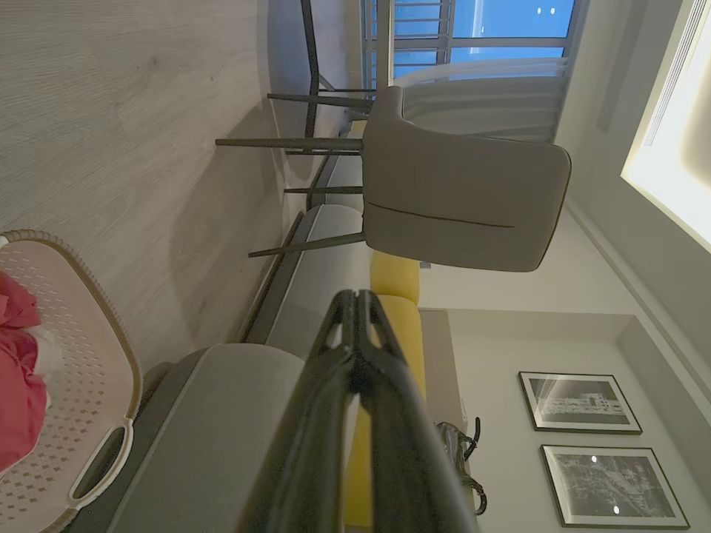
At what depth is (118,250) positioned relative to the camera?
2.146ft

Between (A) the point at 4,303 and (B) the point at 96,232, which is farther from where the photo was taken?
(B) the point at 96,232

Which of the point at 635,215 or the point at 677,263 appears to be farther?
the point at 635,215

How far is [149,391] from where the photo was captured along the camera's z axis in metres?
0.737

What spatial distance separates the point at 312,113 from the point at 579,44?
2657mm

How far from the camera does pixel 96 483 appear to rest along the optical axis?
0.423m

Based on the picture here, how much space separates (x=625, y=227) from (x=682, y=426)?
1541mm

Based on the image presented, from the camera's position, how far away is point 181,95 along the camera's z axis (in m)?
0.815

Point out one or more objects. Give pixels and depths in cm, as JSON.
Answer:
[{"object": "laundry basket", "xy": [103, 349], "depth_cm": 48.1}]

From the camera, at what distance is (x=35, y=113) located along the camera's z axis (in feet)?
1.595

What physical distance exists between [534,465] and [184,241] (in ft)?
6.858

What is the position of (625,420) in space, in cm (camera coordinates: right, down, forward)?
(160.1, 92.0, 208.0)

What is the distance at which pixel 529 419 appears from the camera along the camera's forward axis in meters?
2.136

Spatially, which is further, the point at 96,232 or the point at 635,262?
the point at 635,262

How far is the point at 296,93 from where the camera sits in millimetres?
1673

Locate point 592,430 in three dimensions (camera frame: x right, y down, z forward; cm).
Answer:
(137.7, 95.8, 205.8)

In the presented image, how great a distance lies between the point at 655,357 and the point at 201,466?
265.1cm

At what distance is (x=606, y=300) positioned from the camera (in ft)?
8.204
